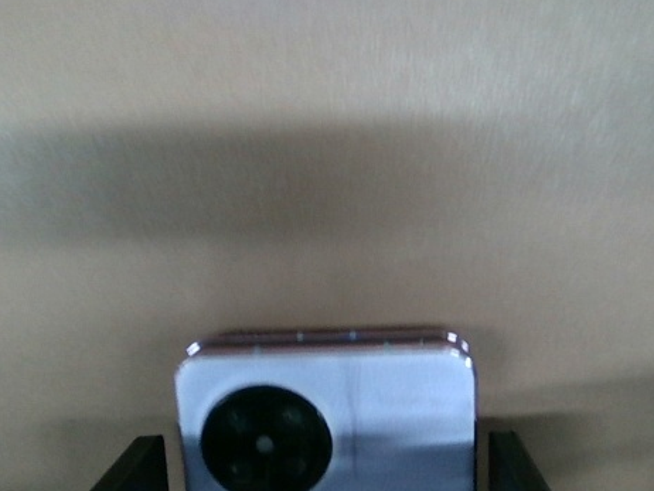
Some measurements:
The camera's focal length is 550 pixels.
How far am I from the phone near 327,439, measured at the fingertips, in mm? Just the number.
28

